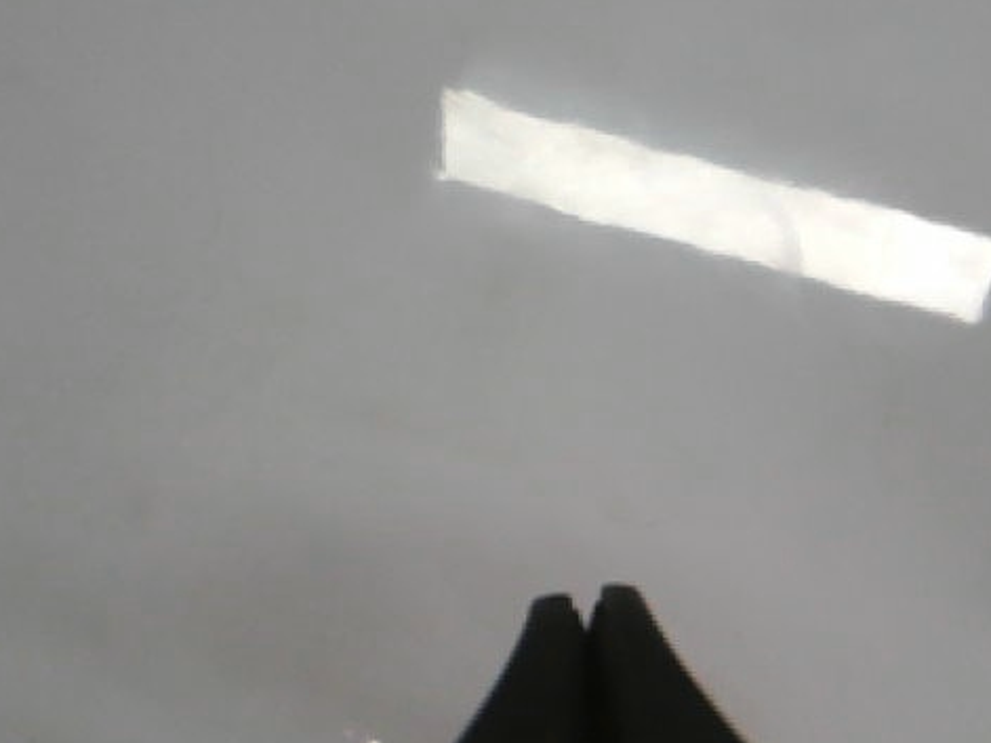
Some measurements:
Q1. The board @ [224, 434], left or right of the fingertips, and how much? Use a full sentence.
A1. The TCP must translate sideways to align with the board @ [224, 434], by 7.0cm to the left.

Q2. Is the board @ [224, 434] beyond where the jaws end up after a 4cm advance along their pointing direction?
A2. Yes.

